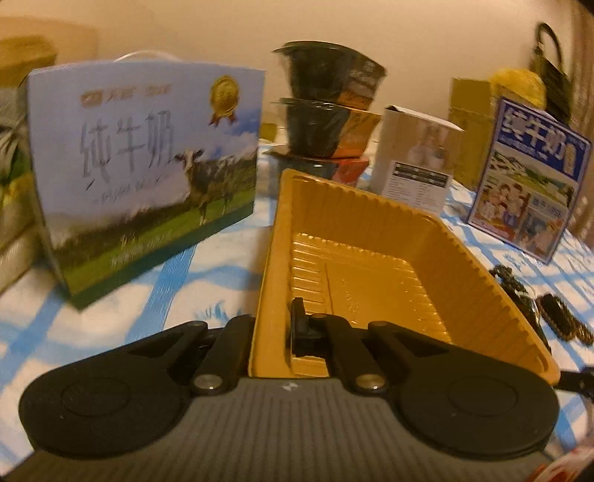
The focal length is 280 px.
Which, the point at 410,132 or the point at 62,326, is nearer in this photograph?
the point at 62,326

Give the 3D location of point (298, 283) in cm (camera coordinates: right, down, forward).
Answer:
(0.8, 4.4, 24.6)

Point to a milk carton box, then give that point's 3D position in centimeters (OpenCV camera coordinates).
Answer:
(145, 174), at (-12.7, -5.3, 21.5)

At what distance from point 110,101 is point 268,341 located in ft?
0.651

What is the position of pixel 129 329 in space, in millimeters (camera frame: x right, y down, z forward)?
(-127, 75, 182)

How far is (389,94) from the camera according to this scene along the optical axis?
3.671 ft

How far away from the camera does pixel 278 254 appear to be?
0.158 m

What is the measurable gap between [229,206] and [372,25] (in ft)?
3.896

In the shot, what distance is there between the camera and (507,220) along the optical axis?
1.412 feet

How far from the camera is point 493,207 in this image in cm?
44.5

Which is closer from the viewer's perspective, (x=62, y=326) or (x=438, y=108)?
(x=62, y=326)

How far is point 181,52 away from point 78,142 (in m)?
1.144

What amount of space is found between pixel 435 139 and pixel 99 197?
487mm

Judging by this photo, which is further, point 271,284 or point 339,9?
point 339,9

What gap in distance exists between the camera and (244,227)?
0.354 m

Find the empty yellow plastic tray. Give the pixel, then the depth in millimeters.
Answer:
(371, 273), 297 millimeters

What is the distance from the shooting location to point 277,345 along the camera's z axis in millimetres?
95

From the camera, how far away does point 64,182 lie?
14.8 cm

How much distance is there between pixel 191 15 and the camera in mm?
870
